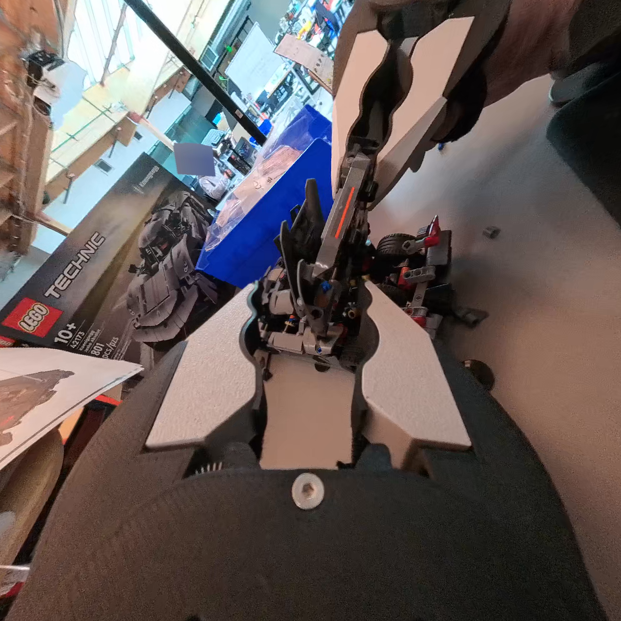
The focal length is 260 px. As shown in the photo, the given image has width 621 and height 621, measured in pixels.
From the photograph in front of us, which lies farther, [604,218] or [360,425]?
[604,218]

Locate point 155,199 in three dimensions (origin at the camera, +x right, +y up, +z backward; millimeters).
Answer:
(-287, 205, -481)

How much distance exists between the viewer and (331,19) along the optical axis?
161.88 inches

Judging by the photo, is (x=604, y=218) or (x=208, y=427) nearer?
(x=208, y=427)

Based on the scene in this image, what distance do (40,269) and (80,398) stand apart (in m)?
0.229

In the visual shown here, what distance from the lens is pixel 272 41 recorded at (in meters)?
4.305

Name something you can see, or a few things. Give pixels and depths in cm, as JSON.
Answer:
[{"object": "Lego box", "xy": [101, 262], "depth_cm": 39.0}]

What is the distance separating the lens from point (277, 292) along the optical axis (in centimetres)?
21.7

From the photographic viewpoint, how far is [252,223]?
0.386 meters

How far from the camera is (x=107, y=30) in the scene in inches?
159.93

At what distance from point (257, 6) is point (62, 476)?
6.363 m

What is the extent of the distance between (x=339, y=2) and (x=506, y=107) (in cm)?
585.8

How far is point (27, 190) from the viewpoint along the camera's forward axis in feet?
15.706

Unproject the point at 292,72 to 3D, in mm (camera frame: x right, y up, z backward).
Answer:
(-315, 4092, -4488)

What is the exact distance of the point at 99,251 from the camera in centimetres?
39.2

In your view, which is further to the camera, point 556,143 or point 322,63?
point 322,63

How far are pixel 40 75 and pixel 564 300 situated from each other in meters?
5.108

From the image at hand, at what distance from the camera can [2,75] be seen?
3.393m
